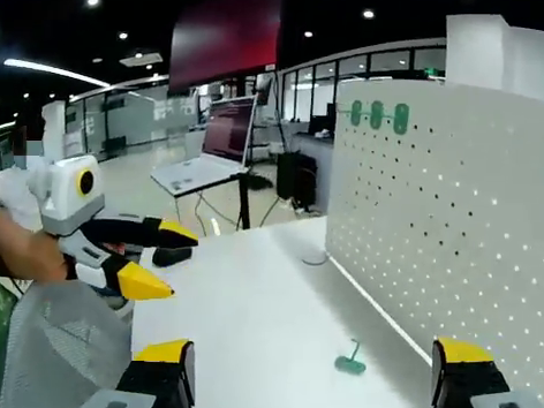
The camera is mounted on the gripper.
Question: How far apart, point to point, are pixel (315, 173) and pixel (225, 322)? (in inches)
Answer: 94.5

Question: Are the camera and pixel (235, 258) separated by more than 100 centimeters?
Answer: No.

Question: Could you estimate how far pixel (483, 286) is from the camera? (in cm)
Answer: 17.8

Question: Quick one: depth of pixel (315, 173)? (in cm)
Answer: 263.5

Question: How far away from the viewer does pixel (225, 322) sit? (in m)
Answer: 0.359

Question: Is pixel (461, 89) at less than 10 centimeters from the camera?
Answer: No.

